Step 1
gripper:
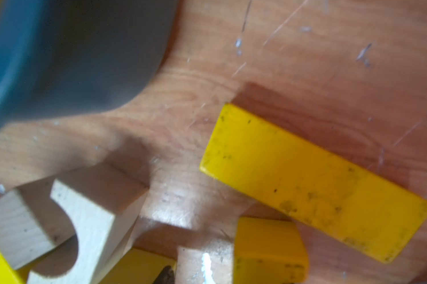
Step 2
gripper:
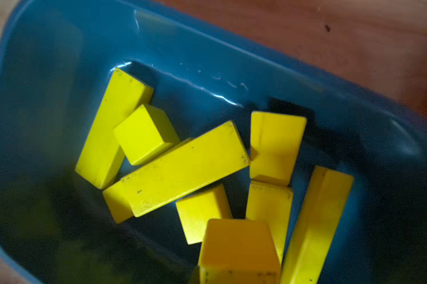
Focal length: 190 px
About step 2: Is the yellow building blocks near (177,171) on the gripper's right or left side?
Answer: left
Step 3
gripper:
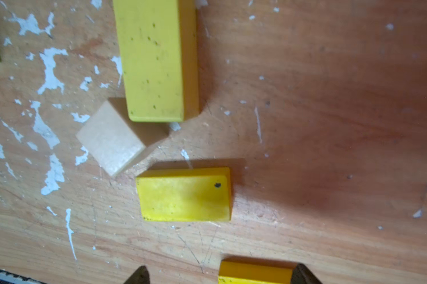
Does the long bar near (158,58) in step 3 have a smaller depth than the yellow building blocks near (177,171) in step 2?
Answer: yes
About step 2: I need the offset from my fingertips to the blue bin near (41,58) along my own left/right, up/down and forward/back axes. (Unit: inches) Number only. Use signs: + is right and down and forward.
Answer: -4.8, -3.6, 3.2
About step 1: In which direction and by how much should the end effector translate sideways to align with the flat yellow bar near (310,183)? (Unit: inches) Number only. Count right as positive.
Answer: 1.4
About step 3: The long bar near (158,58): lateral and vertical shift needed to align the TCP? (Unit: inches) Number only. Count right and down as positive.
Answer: -1.2, -3.5
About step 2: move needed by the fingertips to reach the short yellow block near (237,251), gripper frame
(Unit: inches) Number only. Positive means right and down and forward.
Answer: 0.2, -1.1, -0.4
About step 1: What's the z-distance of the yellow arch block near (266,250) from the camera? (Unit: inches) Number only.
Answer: 3.0
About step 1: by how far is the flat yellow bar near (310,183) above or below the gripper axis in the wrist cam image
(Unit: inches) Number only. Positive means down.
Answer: -1.9
